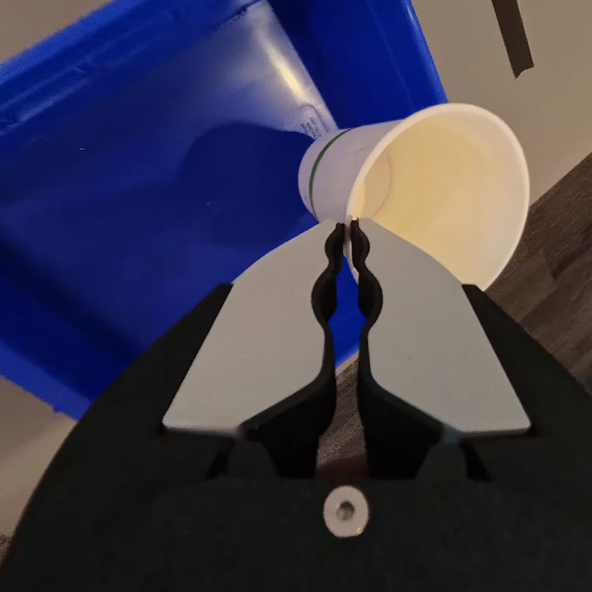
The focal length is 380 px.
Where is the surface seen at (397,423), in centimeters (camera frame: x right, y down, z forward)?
(1.9, 2.3, 7.0)

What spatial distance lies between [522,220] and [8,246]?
0.985ft

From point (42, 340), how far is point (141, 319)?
5.9 centimetres

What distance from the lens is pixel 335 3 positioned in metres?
0.21

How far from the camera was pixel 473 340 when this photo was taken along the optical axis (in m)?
0.08

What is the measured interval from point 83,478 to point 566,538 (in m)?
0.07

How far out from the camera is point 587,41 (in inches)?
11.95

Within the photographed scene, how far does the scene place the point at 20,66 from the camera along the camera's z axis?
0.15m

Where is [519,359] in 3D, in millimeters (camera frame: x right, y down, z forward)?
(46, 12, 72)

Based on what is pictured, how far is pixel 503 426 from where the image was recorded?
0.203ft

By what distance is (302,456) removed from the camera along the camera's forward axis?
0.22 m

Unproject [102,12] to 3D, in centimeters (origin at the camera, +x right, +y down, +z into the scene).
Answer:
(-7.2, -10.8, 14.3)

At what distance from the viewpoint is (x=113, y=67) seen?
0.19 m

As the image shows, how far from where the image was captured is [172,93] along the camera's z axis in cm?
24.5

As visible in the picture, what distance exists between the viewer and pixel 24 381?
0.25 m

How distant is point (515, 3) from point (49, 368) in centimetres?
44.5
